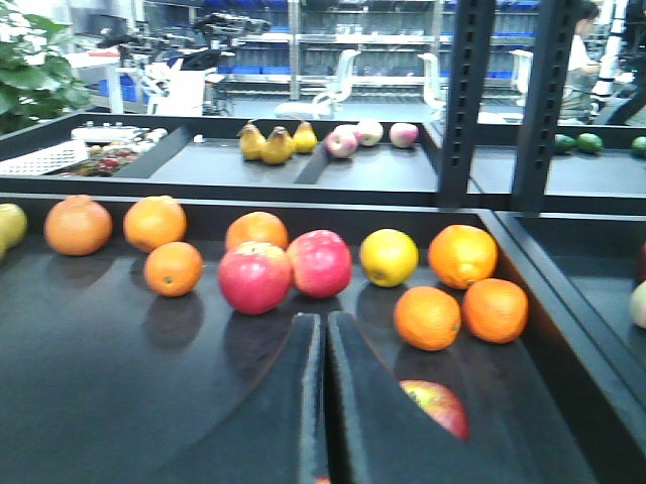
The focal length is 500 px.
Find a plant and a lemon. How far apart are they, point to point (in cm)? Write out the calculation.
Plant: pixel (38, 85), depth ≈ 207.6 cm
Lemon: pixel (389, 254), depth ≈ 69.5 cm
Difference in the image plane ≈ 140.6 cm
Depth difference = 207.6 − 69.5 = 138.1 cm
Straight-line distance = √(difference in the image plane² + depth difference²) = √(140.6² + 138.1²) = 197.1 cm
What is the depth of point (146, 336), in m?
0.606
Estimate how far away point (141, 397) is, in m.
0.506
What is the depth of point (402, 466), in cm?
6.1
